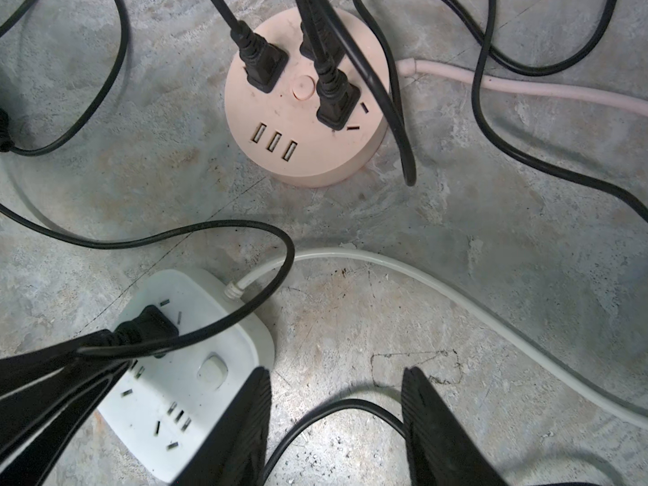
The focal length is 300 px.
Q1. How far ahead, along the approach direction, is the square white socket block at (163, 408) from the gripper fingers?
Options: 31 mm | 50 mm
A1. 50 mm

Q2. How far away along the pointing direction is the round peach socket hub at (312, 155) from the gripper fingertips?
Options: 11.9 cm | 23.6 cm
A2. 11.9 cm

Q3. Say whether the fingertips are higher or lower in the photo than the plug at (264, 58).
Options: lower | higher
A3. lower

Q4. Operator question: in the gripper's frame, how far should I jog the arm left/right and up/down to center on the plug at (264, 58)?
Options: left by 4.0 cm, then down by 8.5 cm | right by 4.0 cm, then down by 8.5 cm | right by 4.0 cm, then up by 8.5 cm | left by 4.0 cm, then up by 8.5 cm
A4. left by 4.0 cm, then up by 8.5 cm

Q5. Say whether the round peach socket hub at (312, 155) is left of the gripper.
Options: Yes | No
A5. Yes

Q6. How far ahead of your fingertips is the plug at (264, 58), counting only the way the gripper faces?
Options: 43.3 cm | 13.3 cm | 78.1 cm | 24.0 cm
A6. 13.3 cm

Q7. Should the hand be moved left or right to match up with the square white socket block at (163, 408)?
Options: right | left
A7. left

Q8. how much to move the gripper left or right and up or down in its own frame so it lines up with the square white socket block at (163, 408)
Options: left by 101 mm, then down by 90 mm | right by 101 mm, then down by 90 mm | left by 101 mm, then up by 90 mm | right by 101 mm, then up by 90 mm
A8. left by 101 mm, then down by 90 mm

